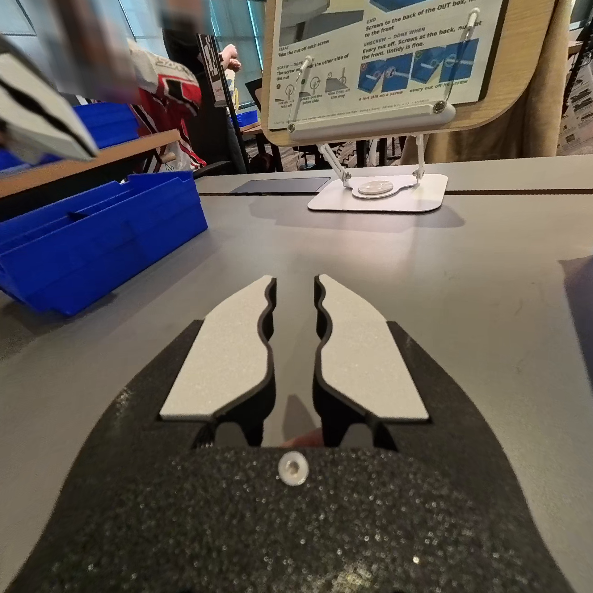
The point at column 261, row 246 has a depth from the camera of thirty-nine centimetres.
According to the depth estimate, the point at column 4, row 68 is twenty-two centimetres from the camera.
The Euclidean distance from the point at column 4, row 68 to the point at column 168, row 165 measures ninety-six centimetres.
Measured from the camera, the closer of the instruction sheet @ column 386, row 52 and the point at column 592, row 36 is the instruction sheet @ column 386, row 52.
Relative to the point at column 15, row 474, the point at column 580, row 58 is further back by ninety-seven centimetres.
